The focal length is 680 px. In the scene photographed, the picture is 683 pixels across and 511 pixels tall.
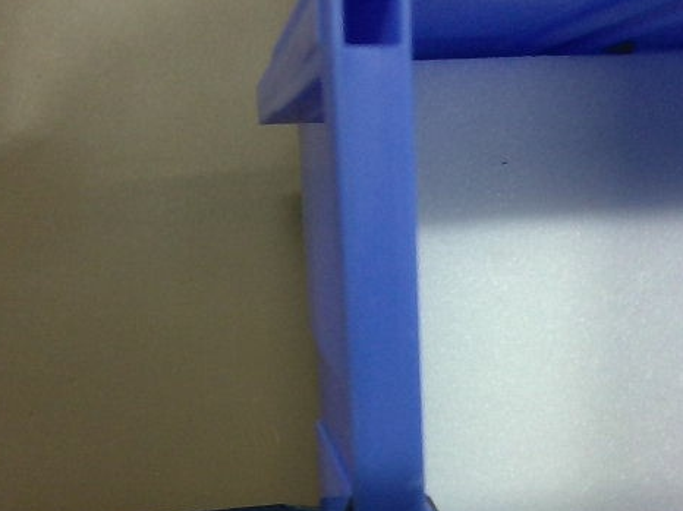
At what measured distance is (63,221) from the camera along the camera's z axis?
11.48 inches

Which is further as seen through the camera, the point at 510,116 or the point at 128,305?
the point at 128,305

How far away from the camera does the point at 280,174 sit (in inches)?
11.85

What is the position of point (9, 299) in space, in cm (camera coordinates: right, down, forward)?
(-14.3, 1.9, 29.1)

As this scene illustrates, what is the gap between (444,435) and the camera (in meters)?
0.254

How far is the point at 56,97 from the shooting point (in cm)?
28.8

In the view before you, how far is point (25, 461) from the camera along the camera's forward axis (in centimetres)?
29.7

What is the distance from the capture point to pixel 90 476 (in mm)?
300

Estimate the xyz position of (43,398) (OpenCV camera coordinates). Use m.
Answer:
(-0.131, 0.063, 0.296)

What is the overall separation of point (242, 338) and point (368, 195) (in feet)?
0.708

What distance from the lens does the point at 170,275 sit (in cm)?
29.8

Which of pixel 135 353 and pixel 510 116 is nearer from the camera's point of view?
pixel 510 116

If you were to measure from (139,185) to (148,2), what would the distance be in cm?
7.6

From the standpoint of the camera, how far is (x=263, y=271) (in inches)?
11.93

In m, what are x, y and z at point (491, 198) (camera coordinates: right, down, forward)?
(0.053, -0.020, 0.243)

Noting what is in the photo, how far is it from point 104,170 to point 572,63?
0.628 feet

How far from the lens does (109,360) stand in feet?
0.978

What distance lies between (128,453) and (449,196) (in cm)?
18.4

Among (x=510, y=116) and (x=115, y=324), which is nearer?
(x=510, y=116)

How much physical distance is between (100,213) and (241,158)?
0.213 ft

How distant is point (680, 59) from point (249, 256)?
0.185 meters
